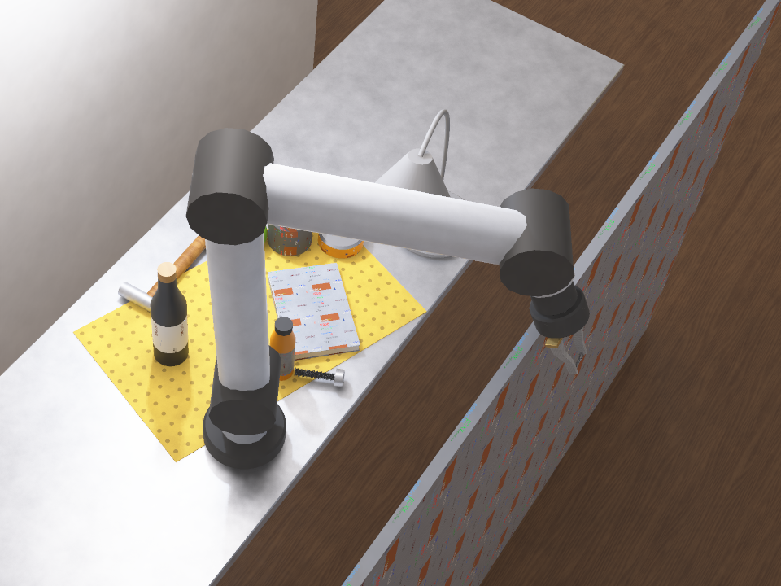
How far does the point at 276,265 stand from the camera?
2.51 meters

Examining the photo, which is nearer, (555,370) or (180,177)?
(555,370)

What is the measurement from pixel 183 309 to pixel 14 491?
1.294 ft

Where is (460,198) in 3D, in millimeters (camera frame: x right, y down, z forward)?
(133, -182, 2631)

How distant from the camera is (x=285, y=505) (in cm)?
308.0

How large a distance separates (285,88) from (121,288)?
115.3 cm

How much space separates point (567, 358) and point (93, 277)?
135.4 cm

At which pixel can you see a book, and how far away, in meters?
(315,309), 2.434 meters

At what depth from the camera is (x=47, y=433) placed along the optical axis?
2.25m

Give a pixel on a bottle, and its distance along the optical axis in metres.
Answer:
[169,319], 2.246 metres

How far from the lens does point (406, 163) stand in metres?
2.20

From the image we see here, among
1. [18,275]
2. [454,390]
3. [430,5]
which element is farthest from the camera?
[454,390]

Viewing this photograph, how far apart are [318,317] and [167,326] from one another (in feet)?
0.95

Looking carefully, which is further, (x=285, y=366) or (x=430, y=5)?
(x=430, y=5)

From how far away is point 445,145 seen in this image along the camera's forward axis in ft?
7.89

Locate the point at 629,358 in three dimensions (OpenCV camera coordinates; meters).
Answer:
(0.596, 0.163, 3.421)

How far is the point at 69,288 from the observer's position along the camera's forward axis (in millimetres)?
2954

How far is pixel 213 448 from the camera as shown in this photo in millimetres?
2227

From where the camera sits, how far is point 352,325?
7.939 feet
